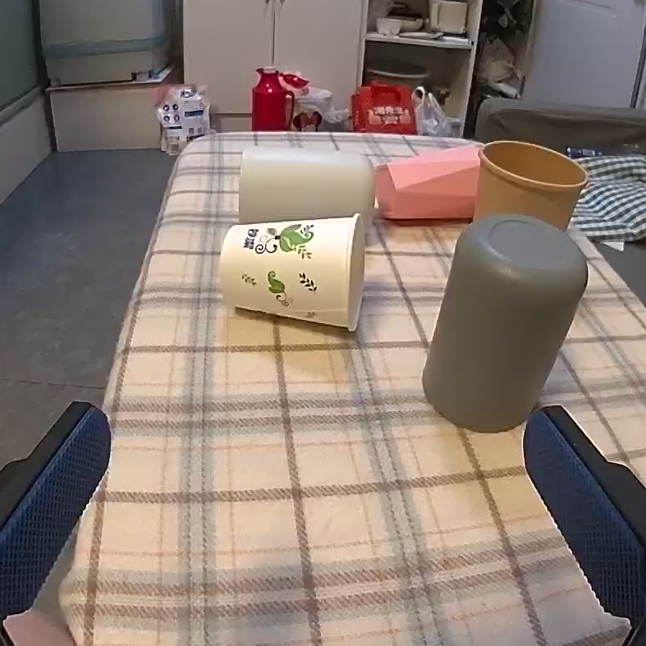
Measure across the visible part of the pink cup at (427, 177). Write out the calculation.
True size ≈ 6.2 cm
Edges: (427, 150), (428, 220)
Apparent size = √((428 - 427)² + (220 - 150)²) = 70 px
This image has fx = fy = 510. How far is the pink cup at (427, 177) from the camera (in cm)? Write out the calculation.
Distance from the camera = focal length × true size / apparent size = 510 × 6.2 / 70 = 45.2 cm
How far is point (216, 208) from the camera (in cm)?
44.7
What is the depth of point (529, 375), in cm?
23.6
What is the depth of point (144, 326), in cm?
31.3
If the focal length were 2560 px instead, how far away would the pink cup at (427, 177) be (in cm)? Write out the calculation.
Distance from the camera = focal length × true size / apparent size = 2560 × 6.2 / 70 = 226.7 cm
